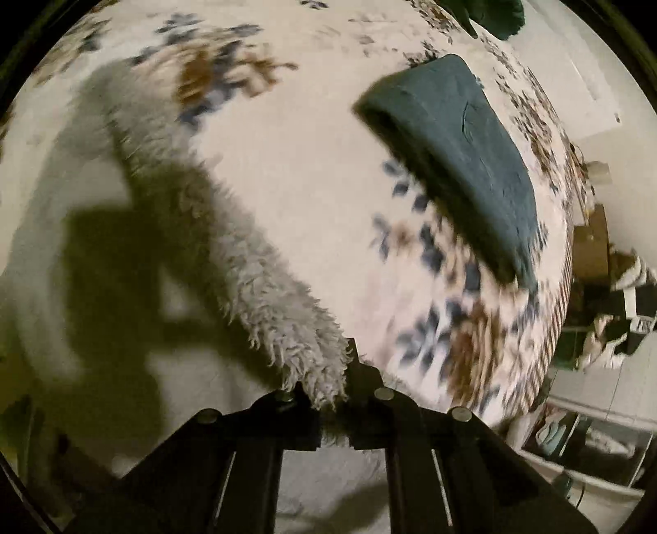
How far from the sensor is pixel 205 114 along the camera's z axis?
0.507ft

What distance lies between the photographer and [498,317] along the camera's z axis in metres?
0.297

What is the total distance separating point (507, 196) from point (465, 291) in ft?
0.448

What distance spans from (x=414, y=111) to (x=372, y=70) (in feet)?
0.254

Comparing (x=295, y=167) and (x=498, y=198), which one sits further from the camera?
(x=498, y=198)

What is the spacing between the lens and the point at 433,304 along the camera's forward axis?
0.245 metres

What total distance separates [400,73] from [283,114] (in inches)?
6.63

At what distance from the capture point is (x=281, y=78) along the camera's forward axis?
6.94 inches

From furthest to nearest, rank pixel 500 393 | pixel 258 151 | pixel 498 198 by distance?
pixel 500 393
pixel 498 198
pixel 258 151

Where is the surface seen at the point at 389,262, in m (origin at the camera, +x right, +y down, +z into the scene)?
(0.053, -0.015, 0.223)

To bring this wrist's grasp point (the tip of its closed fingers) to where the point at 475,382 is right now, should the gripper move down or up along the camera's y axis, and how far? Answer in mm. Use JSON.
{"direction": "down", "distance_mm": 107}

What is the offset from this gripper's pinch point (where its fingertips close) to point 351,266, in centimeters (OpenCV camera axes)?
(1.8, -4.5, 7.8)

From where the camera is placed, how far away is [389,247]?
22.2 cm

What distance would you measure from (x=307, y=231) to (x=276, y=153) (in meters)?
0.069

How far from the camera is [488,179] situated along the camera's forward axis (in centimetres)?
23.2

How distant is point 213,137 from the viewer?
0.523 feet

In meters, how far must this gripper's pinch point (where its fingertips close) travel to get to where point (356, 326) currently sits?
0.085

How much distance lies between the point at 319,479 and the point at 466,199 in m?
0.346

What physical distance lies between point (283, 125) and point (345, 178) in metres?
0.071

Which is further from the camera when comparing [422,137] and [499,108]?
[499,108]

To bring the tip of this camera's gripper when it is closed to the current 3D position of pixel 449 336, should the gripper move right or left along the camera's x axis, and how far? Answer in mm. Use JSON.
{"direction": "right", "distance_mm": 135}

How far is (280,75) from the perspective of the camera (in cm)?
17.6

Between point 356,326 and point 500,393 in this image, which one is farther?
point 500,393

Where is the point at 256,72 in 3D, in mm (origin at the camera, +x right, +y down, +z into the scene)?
(-68, -192, 167)

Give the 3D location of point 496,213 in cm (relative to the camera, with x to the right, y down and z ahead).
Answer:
(19.1, -7.5, 23.5)

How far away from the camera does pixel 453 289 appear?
0.257m

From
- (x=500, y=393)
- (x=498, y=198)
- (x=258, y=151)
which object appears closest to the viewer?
(x=258, y=151)
